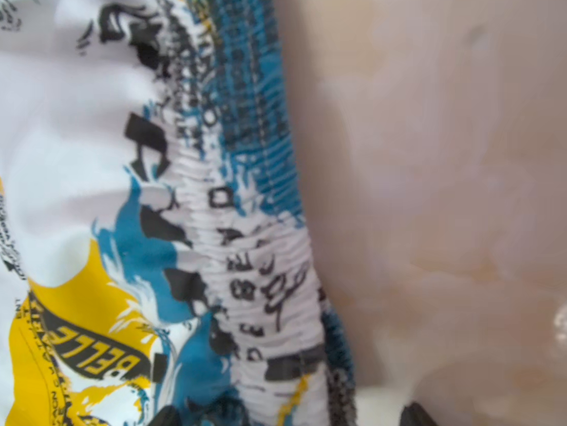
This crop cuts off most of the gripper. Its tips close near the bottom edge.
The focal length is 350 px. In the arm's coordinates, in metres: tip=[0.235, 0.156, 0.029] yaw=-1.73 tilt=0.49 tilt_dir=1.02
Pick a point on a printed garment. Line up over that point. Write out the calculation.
Printed garment: at (56, 253)
Spot straight below the gripper: (283, 421)
Error right in the picture ≈ -0.074 m
Error up in the picture ≈ 0.037 m
Picture right, in the arm's axes = (cos(yaw), sin(yaw)) = (cos(-1.73), sin(-1.73)) = (-0.159, -0.987)
Picture up, in the arm's axes = (-sin(yaw), cos(yaw)) = (0.987, -0.159)
Move = error right × picture right + error up × picture up = -0.074 × (-0.159, -0.987) + 0.037 × (0.987, -0.159) = (0.048, 0.067) m
New position = tip + move = (0.235, 0.156) + (0.048, 0.067) = (0.283, 0.223) m
Length of the move = √(0.048² + 0.067²) = 0.082 m
Lined up to begin with (within 0.02 m)? 0.082 ≥ 0.02, so no
